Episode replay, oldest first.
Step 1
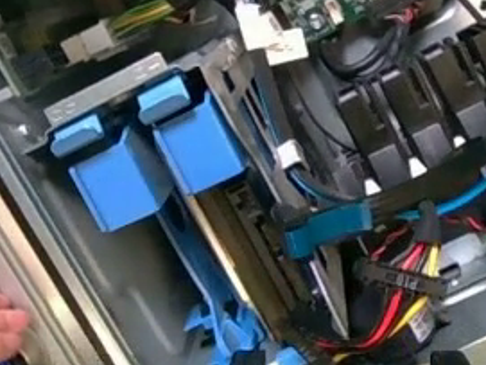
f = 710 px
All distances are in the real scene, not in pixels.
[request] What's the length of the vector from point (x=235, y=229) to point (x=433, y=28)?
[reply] 177 millimeters.
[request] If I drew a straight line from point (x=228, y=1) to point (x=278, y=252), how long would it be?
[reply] 142 millimeters.
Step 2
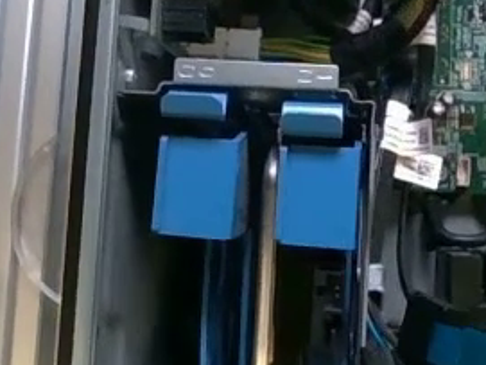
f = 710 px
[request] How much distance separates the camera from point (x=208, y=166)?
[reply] 187 millimeters.
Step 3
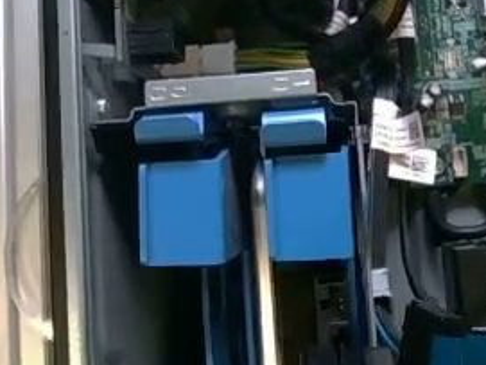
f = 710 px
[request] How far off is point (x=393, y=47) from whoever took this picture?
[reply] 260 millimeters.
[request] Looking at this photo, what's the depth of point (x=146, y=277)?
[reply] 213 millimeters.
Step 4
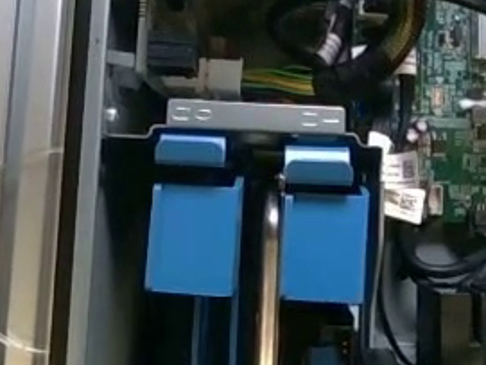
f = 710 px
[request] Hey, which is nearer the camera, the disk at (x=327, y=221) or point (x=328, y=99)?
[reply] The disk at (x=327, y=221).
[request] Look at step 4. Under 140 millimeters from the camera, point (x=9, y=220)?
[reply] No.
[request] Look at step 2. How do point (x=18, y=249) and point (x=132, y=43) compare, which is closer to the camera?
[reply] Point (x=132, y=43).
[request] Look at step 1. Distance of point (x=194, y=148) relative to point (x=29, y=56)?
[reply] 67 millimeters.
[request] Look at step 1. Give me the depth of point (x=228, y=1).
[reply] 336 millimeters.
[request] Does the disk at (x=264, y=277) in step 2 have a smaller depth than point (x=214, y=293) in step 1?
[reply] Yes.
